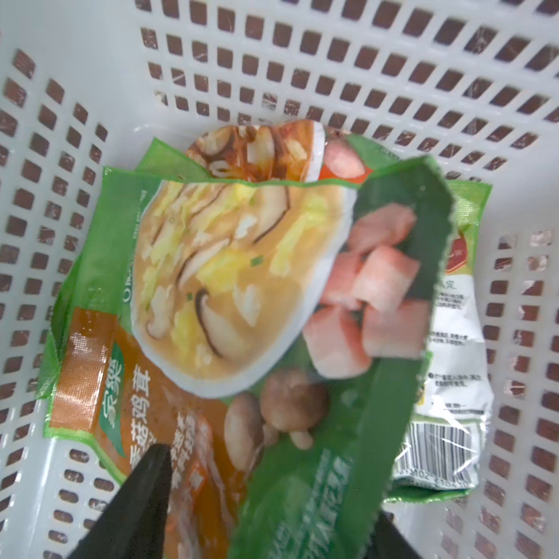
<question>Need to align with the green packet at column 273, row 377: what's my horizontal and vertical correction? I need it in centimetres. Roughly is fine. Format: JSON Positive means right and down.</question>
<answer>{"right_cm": 1, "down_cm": -4}</answer>
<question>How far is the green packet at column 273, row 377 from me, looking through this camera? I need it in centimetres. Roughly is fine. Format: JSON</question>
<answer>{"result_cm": 7}</answer>
